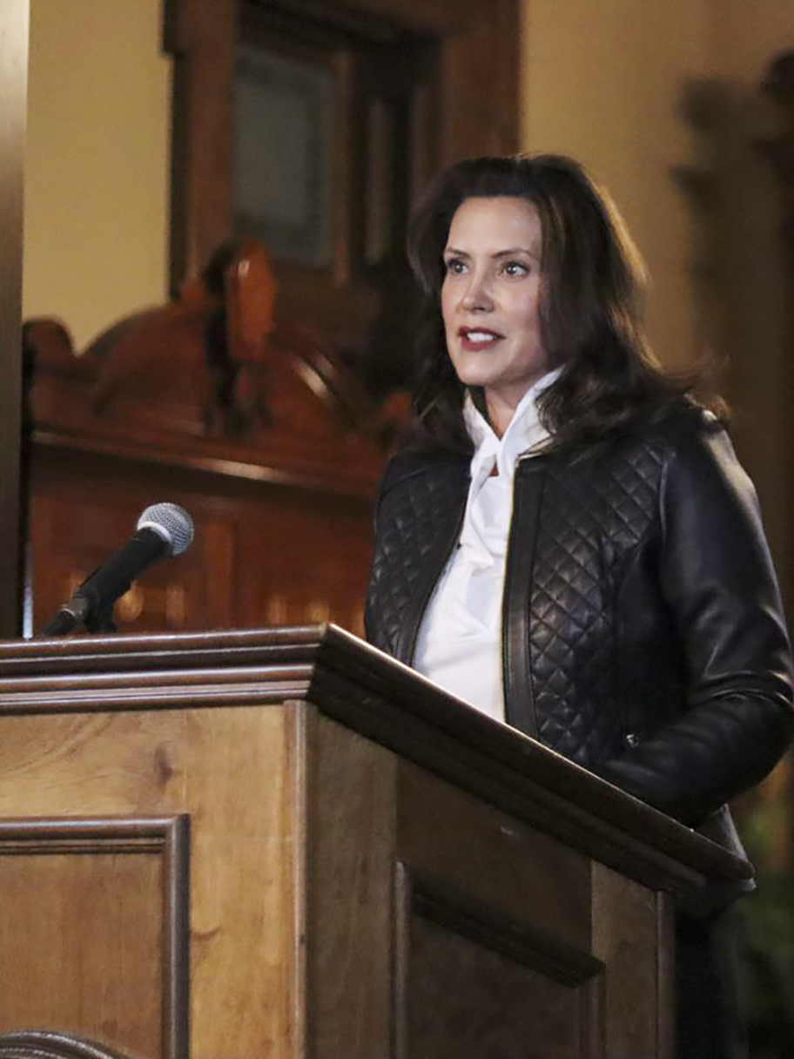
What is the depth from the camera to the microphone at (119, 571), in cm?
337.1
